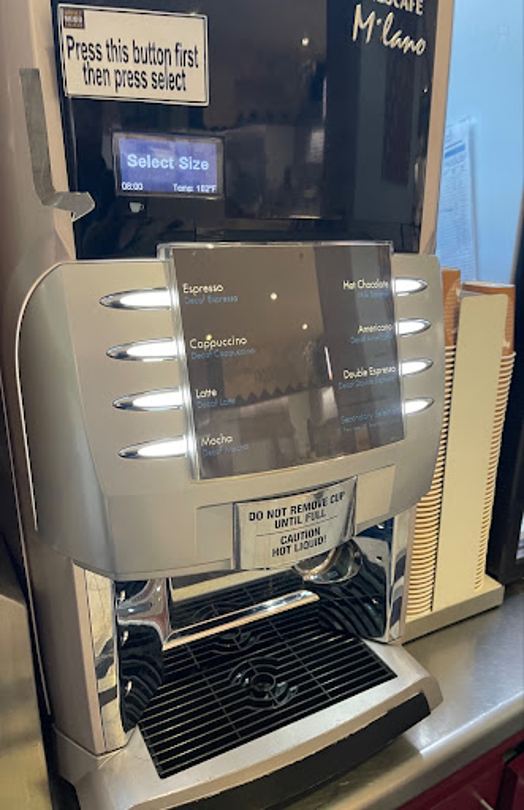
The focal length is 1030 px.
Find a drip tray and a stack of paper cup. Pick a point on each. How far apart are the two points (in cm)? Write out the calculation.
Drip tray: at (250, 687), depth: about 98.5 cm
Stack of paper cup: at (436, 488), depth: about 113.8 cm
Difference in the image plane: about 27.1 cm
Depth difference = 113.8 - 98.5 = 15.3 cm
Total distance = sqrt(difference in the image plane^2 + depth difference^2) = sqrt(27.1^2 + 15.3^2) = 31.1 cm
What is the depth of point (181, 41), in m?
0.776
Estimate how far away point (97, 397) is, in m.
0.773
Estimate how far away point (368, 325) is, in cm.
86.3
